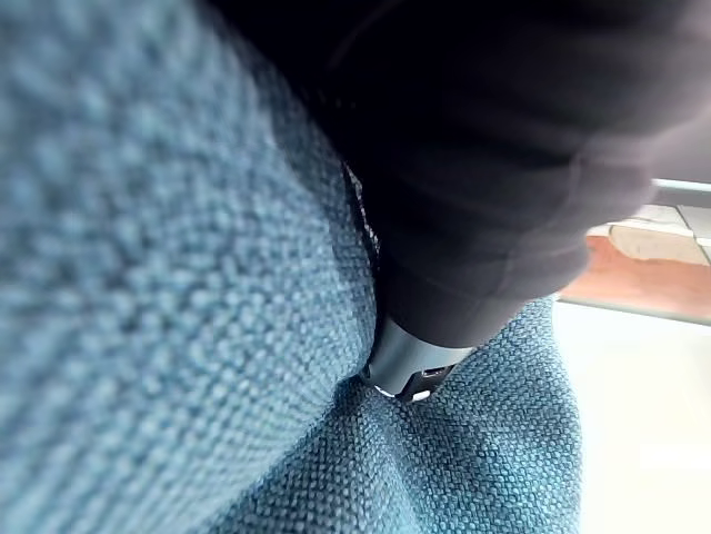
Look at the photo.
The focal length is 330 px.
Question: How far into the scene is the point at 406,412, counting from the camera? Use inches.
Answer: The camera is 3.9 in from the point at 406,412.

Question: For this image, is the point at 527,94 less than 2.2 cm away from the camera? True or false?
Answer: false

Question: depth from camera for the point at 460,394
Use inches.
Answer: 4.0 in or so.

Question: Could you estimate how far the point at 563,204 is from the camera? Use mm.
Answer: I'd say 53 mm.

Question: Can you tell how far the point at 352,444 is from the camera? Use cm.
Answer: About 8.1 cm from the camera.

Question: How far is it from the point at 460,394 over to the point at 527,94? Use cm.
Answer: About 8.3 cm apart.

